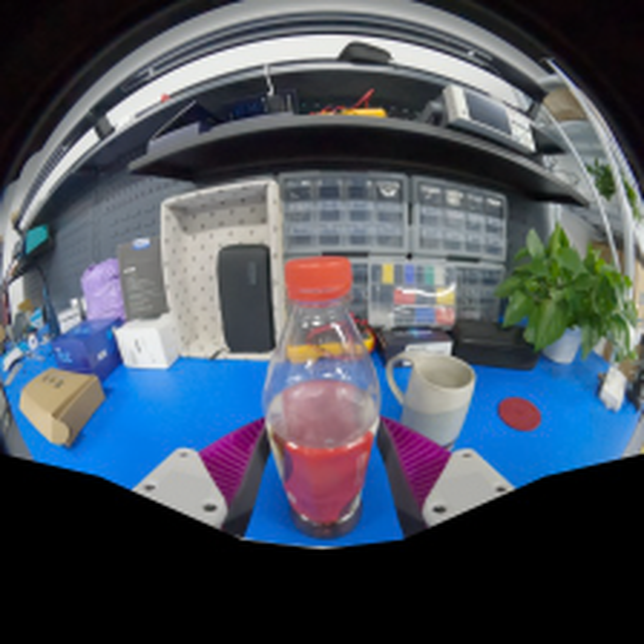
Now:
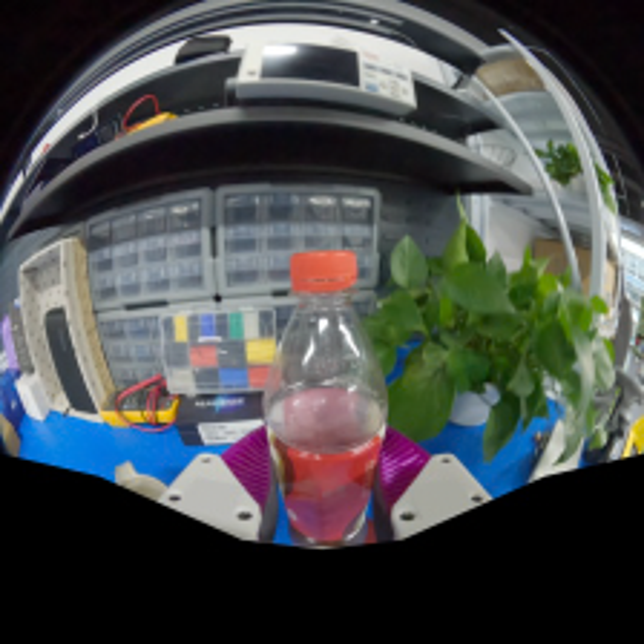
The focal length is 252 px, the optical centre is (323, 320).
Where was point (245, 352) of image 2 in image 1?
[436, 295]
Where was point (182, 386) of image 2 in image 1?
[383, 320]
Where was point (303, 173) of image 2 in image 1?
[446, 174]
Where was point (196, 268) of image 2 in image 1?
[398, 231]
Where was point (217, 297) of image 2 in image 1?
[409, 255]
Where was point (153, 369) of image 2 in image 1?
hidden
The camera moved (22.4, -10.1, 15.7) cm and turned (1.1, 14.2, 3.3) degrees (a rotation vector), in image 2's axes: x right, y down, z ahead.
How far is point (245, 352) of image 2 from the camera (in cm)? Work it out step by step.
In image 1: (436, 295)
Lens distortion: too large to triangulate
Depth ≈ 37.4 cm
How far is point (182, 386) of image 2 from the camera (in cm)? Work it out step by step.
In image 1: (383, 320)
Lens distortion: too large to triangulate
Depth ≈ 35.3 cm
